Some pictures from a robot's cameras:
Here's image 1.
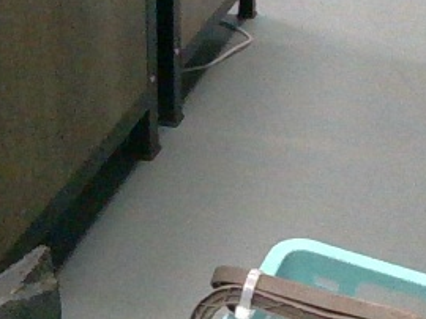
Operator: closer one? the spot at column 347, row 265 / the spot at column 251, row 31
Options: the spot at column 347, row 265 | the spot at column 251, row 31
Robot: the spot at column 347, row 265
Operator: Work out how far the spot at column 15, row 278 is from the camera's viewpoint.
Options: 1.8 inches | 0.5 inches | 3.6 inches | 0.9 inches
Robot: 3.6 inches
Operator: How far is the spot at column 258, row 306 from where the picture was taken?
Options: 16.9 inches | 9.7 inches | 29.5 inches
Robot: 16.9 inches
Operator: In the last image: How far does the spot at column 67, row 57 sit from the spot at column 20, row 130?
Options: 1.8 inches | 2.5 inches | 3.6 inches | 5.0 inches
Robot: 5.0 inches
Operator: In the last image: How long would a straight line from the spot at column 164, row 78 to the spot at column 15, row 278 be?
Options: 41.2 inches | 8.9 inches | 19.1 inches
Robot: 41.2 inches
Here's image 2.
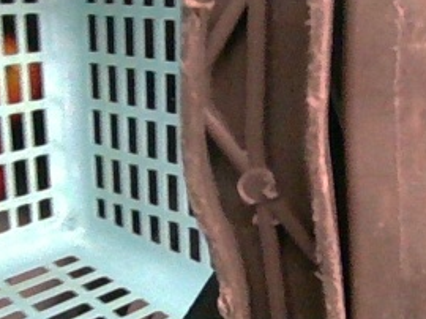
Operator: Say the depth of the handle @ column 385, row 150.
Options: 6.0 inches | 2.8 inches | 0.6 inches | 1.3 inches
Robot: 2.8 inches
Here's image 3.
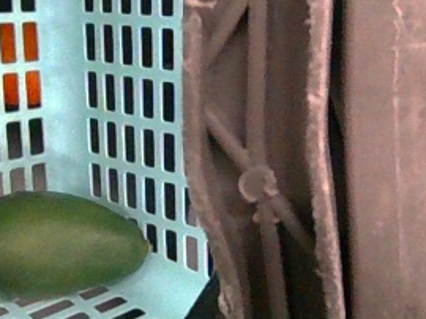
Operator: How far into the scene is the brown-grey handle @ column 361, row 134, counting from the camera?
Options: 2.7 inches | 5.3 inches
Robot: 2.7 inches
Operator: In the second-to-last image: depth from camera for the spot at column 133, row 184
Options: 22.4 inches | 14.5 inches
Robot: 14.5 inches
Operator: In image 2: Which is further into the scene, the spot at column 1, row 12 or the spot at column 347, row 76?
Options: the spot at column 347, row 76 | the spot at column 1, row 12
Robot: the spot at column 1, row 12
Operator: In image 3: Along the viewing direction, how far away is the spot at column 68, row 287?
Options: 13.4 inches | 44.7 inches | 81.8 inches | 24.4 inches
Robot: 13.4 inches
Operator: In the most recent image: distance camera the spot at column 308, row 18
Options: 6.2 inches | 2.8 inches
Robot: 2.8 inches
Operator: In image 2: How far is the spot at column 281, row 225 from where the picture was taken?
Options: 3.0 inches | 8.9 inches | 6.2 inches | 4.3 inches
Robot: 3.0 inches
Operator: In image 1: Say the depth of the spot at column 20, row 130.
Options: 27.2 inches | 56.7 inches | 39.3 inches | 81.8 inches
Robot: 27.2 inches
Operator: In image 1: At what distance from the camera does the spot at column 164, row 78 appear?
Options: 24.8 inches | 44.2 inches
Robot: 44.2 inches
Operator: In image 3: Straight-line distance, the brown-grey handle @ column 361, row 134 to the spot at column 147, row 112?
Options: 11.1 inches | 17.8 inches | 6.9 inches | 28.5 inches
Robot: 11.1 inches
